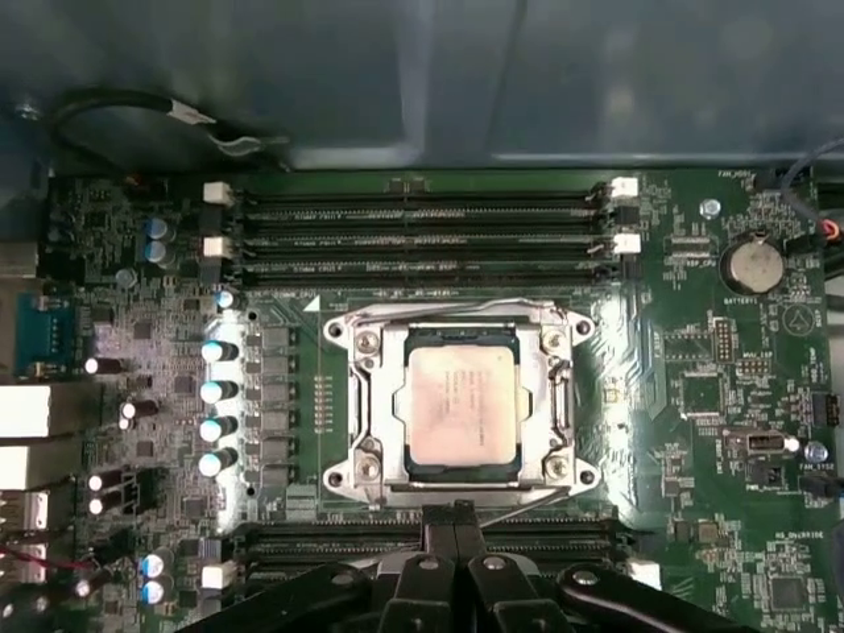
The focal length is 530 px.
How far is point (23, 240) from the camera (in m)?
0.182
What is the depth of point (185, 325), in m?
0.200
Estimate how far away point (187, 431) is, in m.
0.197
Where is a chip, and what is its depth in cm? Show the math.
Pixel: (462, 385)
Opposite edges: (460, 346), (460, 466)
Span in pixels = 466 − 346 = 120 px
Actual span ≈ 4.3 cm
Depth = focal length × actual span ÷ span in pixels = 530 × 4.3 ÷ 120 = 19.0 cm
